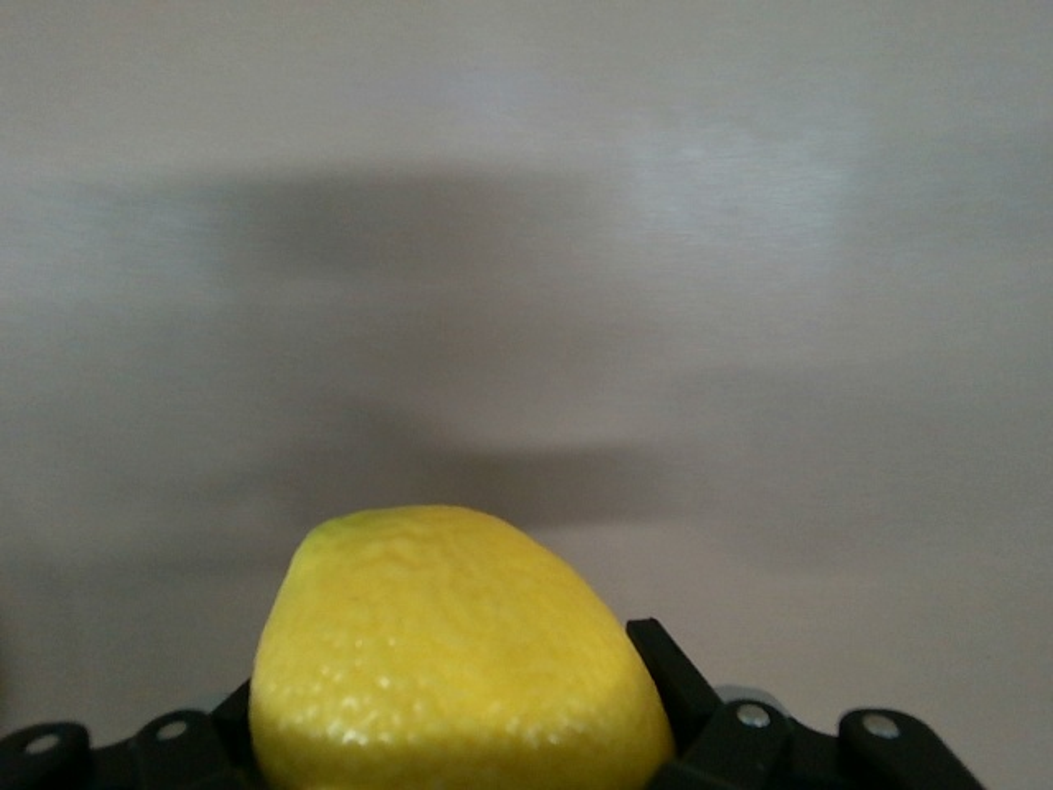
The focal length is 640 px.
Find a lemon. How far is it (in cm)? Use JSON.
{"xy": [436, 654], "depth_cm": 10.3}
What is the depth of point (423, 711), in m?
0.096
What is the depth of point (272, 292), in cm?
22.4
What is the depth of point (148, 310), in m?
0.228
